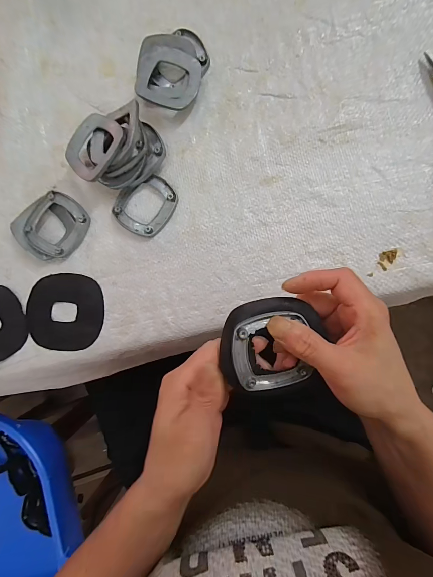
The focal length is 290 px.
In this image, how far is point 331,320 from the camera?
21.6 centimetres

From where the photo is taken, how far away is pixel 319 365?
0.19 meters

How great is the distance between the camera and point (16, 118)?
1.012 feet

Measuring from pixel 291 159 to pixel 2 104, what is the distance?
1.038 feet

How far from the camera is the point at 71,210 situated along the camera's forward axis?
0.958 feet

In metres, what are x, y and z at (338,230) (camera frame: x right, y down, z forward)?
(0.116, -0.055, 0.273)

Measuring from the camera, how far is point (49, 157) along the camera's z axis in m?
0.31

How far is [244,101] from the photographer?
0.956 feet

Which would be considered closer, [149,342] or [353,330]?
[353,330]

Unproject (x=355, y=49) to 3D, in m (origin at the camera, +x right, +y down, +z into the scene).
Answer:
(0.137, -0.236, 0.282)

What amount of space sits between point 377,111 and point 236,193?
0.15 meters

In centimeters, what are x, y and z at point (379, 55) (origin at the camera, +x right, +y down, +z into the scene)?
(15.8, -22.7, 27.9)

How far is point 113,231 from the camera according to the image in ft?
0.96

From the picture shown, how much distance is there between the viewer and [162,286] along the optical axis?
28.6cm

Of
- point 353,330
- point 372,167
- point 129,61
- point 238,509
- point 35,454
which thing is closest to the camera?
point 353,330

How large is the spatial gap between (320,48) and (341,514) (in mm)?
440

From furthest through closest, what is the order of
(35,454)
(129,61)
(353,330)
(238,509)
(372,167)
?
(35,454) > (129,61) > (372,167) > (238,509) > (353,330)

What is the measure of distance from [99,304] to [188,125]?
0.21m

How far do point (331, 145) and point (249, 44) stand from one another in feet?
0.45

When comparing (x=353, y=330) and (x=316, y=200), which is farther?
(x=316, y=200)

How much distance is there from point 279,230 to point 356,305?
0.384 feet

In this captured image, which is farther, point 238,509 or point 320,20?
point 320,20

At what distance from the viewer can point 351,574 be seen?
17.4cm
